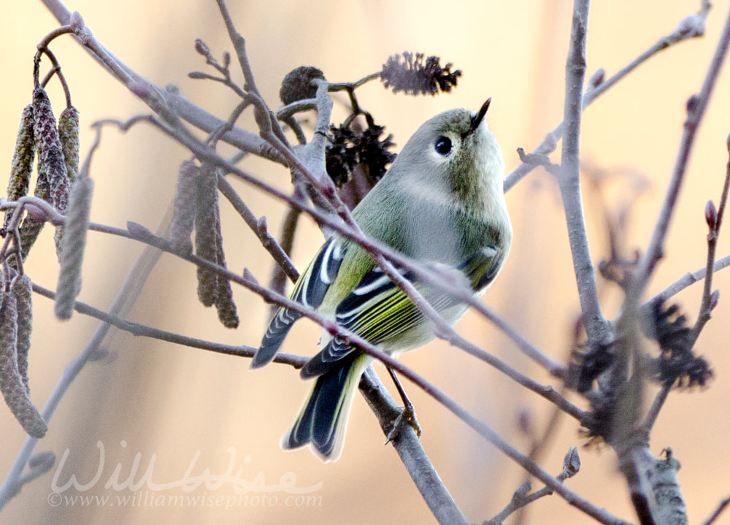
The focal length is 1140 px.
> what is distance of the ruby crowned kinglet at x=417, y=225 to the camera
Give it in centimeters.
Roughly 27.4 centimeters.
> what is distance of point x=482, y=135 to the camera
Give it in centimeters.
Roughly 29.7 centimeters.
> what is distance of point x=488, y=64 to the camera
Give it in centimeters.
Roughly 26.1 centimeters.
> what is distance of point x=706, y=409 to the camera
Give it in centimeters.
Roughly 32.6 centimeters.
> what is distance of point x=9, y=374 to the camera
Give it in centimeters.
Roughly 19.7 centimeters.
